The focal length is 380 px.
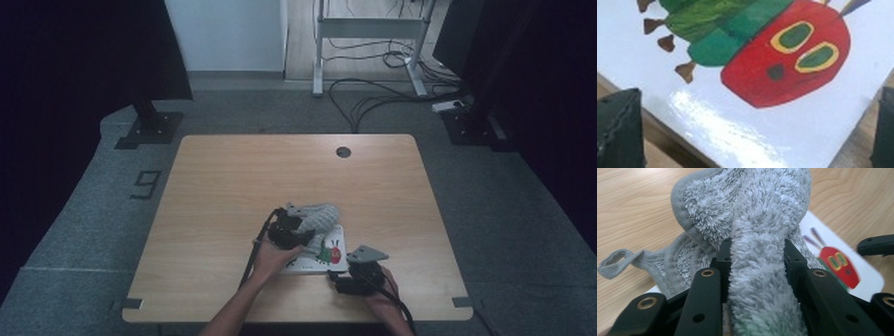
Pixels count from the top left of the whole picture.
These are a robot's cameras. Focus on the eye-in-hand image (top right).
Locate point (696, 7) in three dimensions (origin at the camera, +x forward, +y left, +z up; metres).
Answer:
(0.129, 0.017, 0.026)

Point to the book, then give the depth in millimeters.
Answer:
[768, 92], 112 millimeters

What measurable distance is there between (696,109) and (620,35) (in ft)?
0.128

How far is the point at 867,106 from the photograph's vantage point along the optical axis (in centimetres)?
11.0

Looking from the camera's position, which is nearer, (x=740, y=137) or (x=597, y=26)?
(x=740, y=137)

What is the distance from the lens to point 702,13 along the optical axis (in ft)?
0.420

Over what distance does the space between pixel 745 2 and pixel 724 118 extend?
1.75 inches

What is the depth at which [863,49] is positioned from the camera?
0.392ft

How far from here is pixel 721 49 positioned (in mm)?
120

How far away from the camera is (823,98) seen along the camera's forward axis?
111 mm

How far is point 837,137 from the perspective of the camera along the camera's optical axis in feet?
0.343

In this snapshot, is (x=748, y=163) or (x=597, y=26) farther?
(x=597, y=26)

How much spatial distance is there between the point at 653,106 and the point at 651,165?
0.67 inches

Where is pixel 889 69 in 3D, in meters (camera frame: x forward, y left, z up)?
(0.113, -0.042, 0.004)

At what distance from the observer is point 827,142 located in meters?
0.104

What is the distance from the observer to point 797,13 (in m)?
0.128

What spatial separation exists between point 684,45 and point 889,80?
67mm
